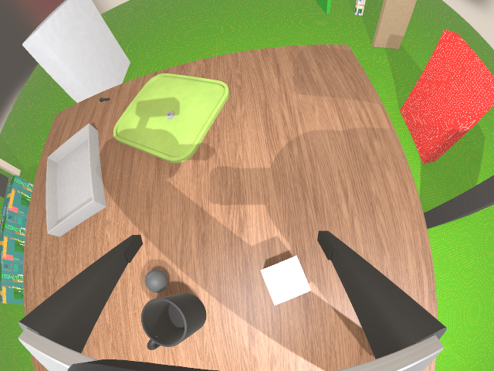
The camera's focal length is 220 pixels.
If the hand keeps moving straight where it points, how far until the fingertips are level with the tray located at (x=187, y=122)? Answer in millimeters. Answer in a sentence.
Answer:
Looking down the gripper's axis, the fingertips are behind the tray located at (x=187, y=122) by 369 mm.
In the gripper frame, how far must I translate up or down so I'm aligned with the block located at (x=285, y=280)? Answer in millimeters. Answer in a sentence.
Answer:
In the eye-in-hand camera, the up/down gap between the gripper's aim and the block located at (x=285, y=280) is 141 mm down.
what's the side-to-side gap from the fingers to the tray located at (x=187, y=122)
Answer in millimeters. Answer in a sentence.
Answer:
Seen from the wrist camera, the tray located at (x=187, y=122) is offset from the fingertips by 109 mm left.
whats the distance to the surface at (x=326, y=348) from the gripper fingers
Answer in millimeters. Answer in a sentence.
Answer:
The surface at (x=326, y=348) is located 305 mm from the end effector's fingertips.
can u tell if the nut located at (x=170, y=114) is left or right of gripper
Answer in a sentence.
Answer:
Horizontally, the nut located at (x=170, y=114) is offset from the gripper to the left.
